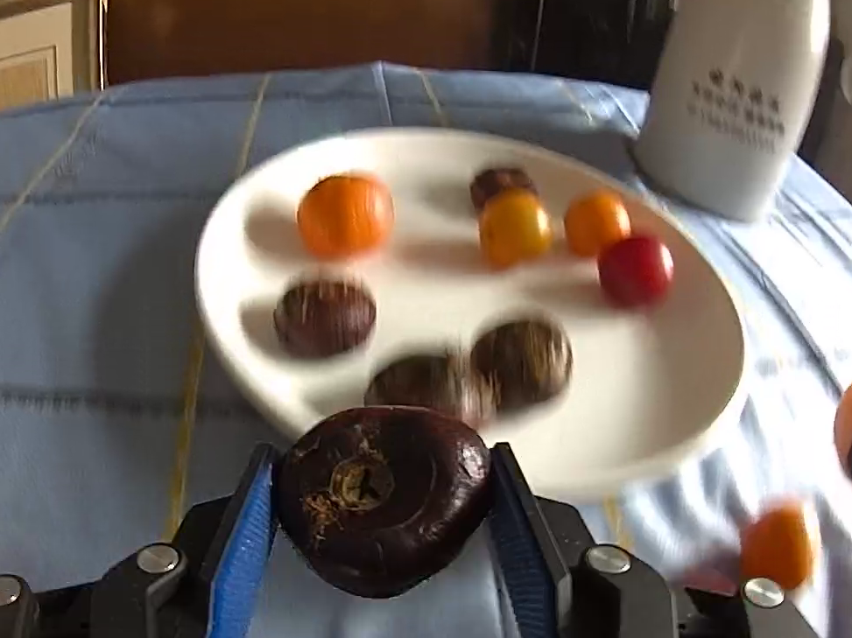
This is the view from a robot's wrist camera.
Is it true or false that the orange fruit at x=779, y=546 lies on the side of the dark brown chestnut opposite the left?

True.

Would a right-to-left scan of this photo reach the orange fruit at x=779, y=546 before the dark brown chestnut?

Yes.

